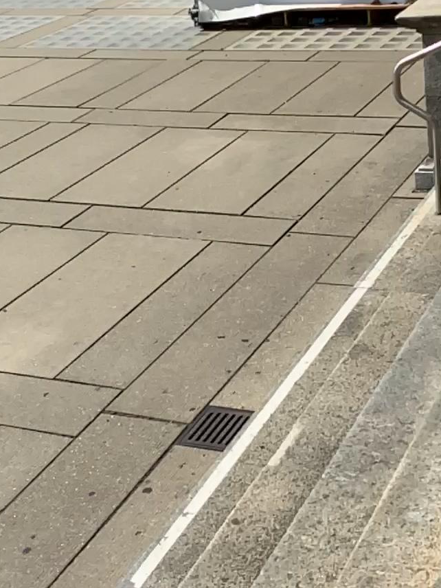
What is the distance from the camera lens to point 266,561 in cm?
331

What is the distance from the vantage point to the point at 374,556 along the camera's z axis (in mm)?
2999

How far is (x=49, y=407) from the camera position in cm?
509

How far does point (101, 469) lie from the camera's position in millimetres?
4529

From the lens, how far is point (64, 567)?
3.96 meters

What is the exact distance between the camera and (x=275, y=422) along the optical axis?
14.1ft

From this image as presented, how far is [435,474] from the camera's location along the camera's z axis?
10.6 ft

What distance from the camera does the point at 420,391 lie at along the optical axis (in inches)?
152

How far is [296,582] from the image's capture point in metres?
3.10
